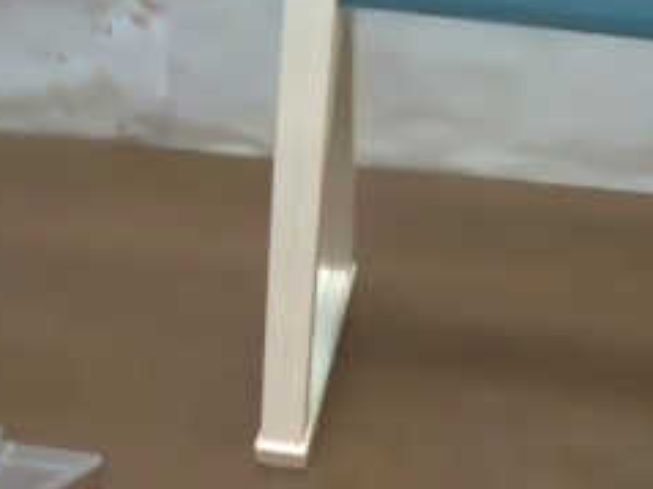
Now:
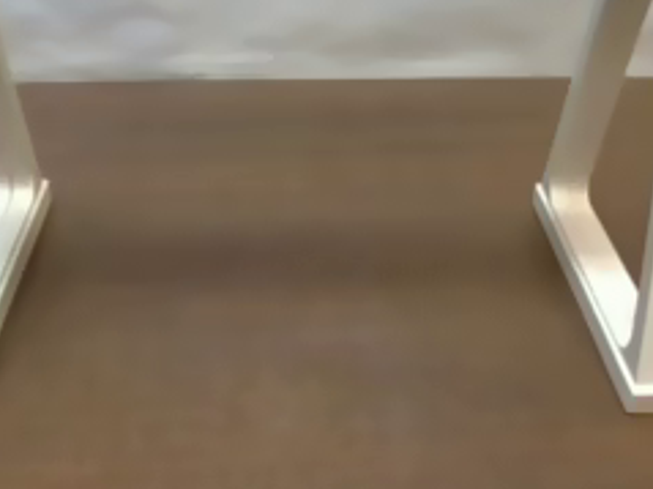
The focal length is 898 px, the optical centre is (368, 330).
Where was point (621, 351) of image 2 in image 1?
out of view
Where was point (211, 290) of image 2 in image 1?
[490, 382]
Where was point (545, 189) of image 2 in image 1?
out of view
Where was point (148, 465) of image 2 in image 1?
out of view
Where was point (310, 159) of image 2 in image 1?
[570, 267]
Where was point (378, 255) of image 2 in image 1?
[631, 368]
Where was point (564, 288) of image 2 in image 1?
out of view
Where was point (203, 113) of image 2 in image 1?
[476, 209]
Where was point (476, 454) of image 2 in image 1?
out of view
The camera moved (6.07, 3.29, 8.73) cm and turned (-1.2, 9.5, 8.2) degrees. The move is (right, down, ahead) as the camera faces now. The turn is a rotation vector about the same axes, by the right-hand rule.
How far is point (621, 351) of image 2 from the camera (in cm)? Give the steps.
Match in image 1: out of view, so can't triangulate
Depth ≈ 37.7 cm
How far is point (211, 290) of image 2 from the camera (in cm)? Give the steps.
Match in image 1: (490, 382)
Lens distortion: small
With the camera's turn undone = (490, 382) rotated by (1.2, -9.5, -8.2) degrees = (346, 356)
Disparity in x = 346 - 211 = 135 px
Pixels from centre = 346 - 368 = -22 px
Depth = (focal length × move right - pixels from centre × move ahead) / disparity = (898 × 6.07 - (-22) × 8.73) / 135 = (5450.86 - (-192.06)) / 135 = 5642.92 / 135 = 41.8 cm
